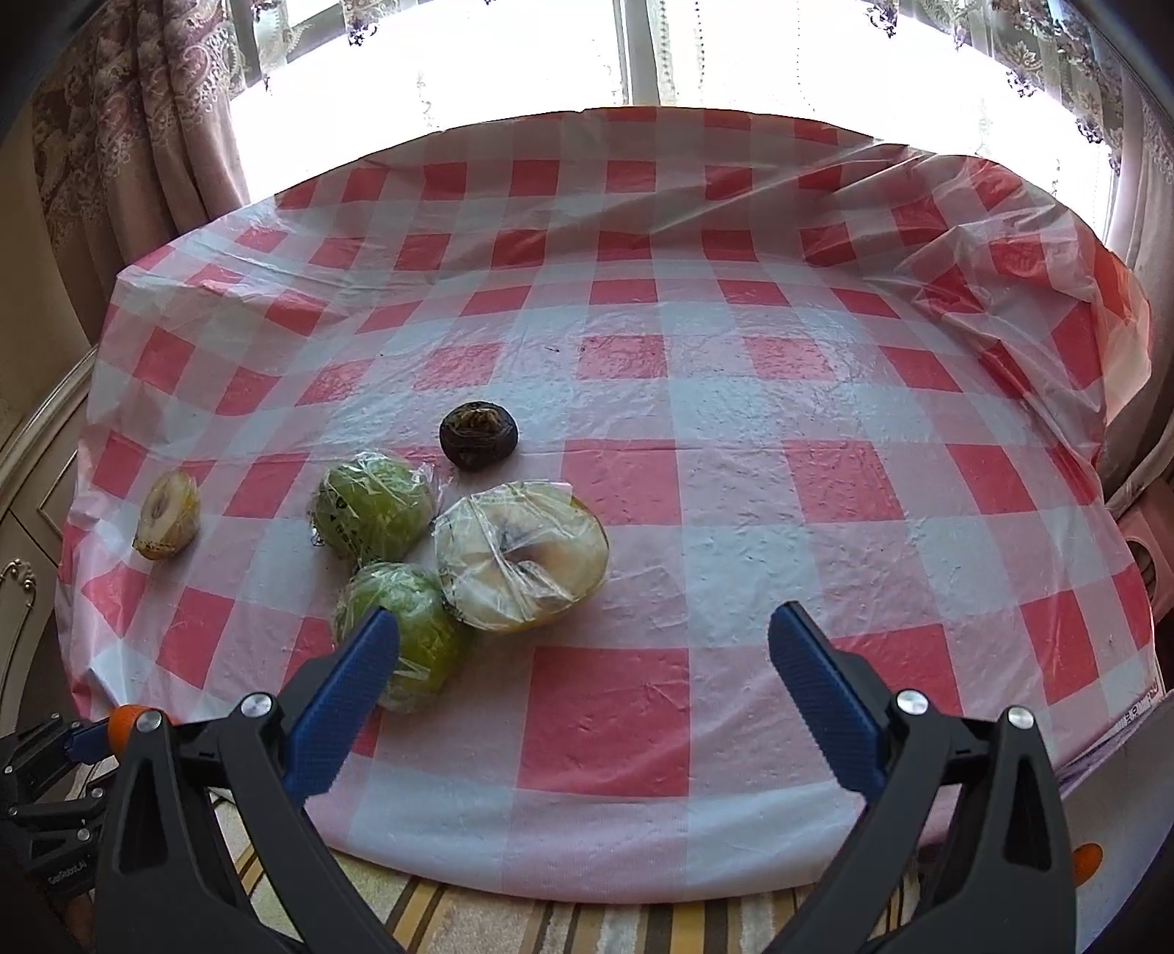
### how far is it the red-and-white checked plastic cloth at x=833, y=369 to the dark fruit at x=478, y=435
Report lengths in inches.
Approx. 9.1 inches.

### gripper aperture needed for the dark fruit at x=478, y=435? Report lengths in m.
Approx. 0.040 meters.

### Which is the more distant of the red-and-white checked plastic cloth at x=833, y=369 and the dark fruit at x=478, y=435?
The red-and-white checked plastic cloth.

